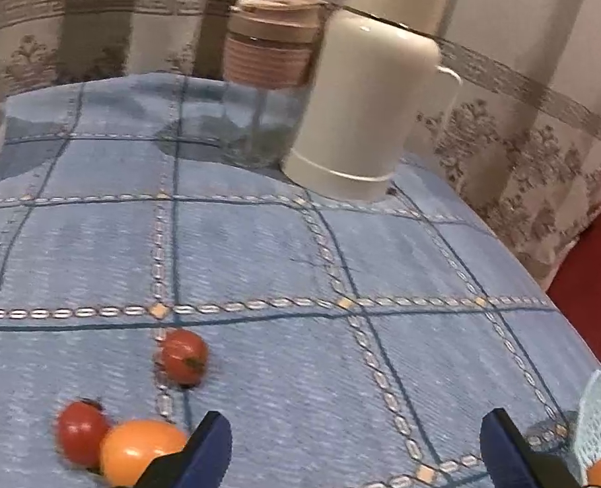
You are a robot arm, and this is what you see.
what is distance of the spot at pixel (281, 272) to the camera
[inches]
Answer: 11.3 in
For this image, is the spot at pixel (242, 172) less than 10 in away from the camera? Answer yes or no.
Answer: no
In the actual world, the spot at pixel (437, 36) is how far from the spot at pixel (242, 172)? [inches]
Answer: 16.3 in
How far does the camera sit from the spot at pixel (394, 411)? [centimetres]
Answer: 21.5 cm
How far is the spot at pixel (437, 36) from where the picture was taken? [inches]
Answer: 22.4 in
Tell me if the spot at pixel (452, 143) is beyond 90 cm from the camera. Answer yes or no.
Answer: no
